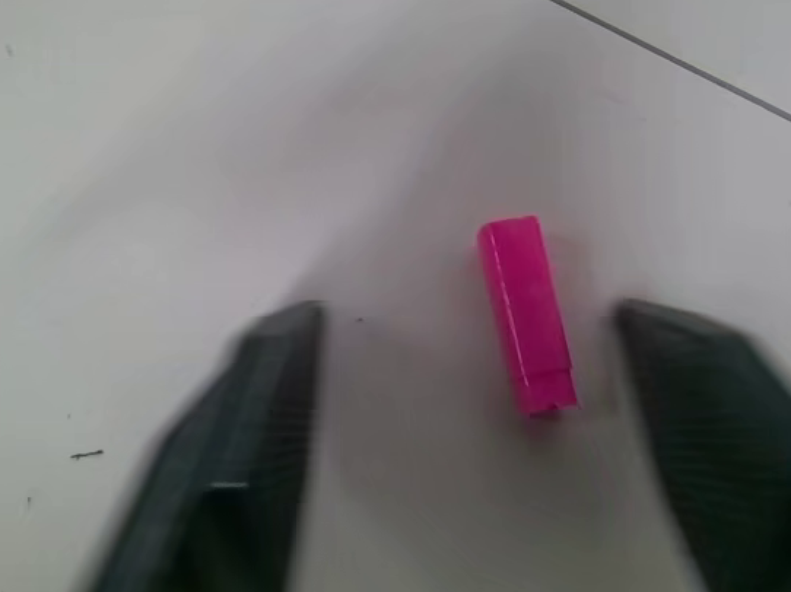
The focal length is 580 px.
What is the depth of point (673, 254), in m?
0.11
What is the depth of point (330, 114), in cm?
11.8
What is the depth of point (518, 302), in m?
0.09
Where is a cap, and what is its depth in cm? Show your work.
Pixel: (527, 314)
Edge pixels: (496, 323), (559, 309)
Size in pixels = √((559 − 496)² + (323 − 309)²) = 65 px
Physical size ≈ 1.0 cm
Distance from the camera = focal length × physical size / size in pixels = 580 × 1.0 / 65 = 8.9 cm
